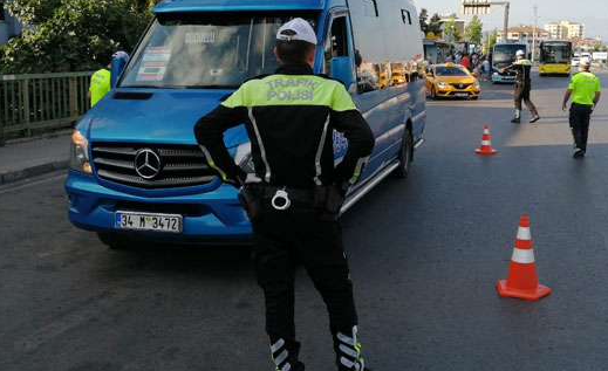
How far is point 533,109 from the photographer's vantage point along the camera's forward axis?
1936 cm

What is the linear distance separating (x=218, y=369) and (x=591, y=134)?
14138mm

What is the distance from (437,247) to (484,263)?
62 cm

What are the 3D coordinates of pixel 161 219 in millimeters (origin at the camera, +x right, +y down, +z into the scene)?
(-1056, 251, 5530)

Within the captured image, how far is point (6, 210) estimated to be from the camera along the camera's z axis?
844cm

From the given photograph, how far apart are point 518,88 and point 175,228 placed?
15140mm

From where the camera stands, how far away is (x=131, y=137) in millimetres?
5591

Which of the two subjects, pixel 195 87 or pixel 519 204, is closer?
pixel 195 87

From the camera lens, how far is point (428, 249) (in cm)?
671

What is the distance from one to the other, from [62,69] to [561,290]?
13.8 meters

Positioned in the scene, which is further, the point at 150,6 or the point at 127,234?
the point at 150,6

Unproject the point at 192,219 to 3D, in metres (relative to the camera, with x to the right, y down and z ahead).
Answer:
(-0.82, 0.25, 5.51)

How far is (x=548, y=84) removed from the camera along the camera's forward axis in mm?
43421

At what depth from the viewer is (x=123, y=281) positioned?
18.9 feet

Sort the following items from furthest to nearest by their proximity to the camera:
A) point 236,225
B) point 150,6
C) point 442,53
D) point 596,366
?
point 442,53 → point 150,6 → point 236,225 → point 596,366

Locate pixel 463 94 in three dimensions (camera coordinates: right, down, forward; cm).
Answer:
(616, -353, 2878)

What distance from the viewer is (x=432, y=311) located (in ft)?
16.7

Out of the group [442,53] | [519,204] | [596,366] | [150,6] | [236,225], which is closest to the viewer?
[596,366]

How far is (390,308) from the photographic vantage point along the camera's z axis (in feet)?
16.9

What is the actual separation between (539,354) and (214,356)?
74.8 inches

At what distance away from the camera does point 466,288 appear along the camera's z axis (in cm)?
560

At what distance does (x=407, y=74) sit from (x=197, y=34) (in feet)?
13.3

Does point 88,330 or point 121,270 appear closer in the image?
point 88,330
